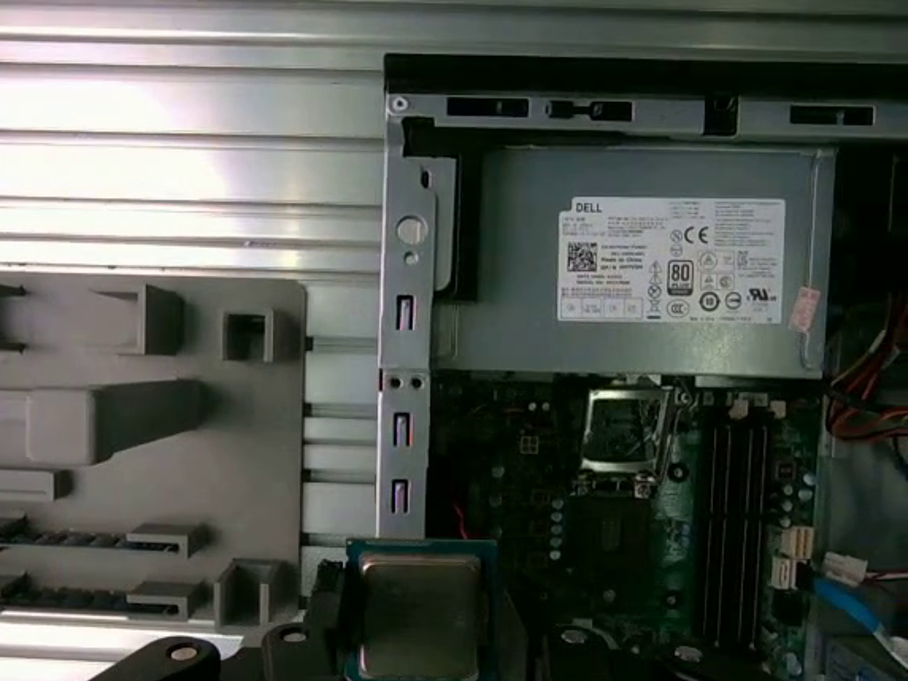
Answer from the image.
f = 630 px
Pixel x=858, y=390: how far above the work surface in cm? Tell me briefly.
Relative to the work surface, the height of pixel x=858, y=390 is 4.8 cm.
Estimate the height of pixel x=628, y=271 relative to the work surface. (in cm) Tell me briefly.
Measured up from the work surface, pixel x=628, y=271 is at 15.4 cm.
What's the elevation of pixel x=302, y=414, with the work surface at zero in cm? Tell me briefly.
Measured up from the work surface, pixel x=302, y=414 is at 0.0 cm.
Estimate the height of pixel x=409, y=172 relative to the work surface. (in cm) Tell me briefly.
Measured up from the work surface, pixel x=409, y=172 is at 17.0 cm.
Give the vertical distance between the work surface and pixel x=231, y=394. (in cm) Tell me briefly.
Relative to the work surface, the height of pixel x=231, y=394 is 0.0 cm.
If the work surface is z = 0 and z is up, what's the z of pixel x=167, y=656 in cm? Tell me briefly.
Pixel x=167, y=656 is 28.0 cm above the work surface.
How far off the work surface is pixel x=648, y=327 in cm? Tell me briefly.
Pixel x=648, y=327 is 15.3 cm above the work surface.
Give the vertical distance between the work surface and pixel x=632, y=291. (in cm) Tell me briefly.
Measured up from the work surface, pixel x=632, y=291 is at 15.4 cm.
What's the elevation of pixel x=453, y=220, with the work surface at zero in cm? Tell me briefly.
Pixel x=453, y=220 is 16.8 cm above the work surface.
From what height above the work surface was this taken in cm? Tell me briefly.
The lens's height over the work surface is 37.5 cm.
